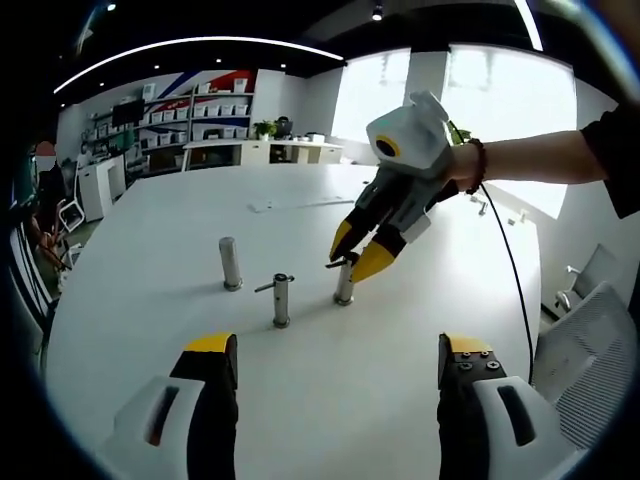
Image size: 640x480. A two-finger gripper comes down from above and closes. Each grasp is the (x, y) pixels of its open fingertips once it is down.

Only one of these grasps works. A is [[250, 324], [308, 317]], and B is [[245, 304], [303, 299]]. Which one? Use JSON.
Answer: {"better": "B", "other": "misses"}

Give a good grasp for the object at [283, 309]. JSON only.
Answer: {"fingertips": [[247, 305], [301, 298]]}

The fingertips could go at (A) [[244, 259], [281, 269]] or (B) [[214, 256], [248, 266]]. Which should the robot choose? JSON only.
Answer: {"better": "B", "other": "finger_hits_object"}

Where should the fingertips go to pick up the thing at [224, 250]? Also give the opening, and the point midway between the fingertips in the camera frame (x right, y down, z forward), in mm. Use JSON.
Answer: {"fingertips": [[210, 272], [248, 254]], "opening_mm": 56, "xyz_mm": [-123, 23, 230]}

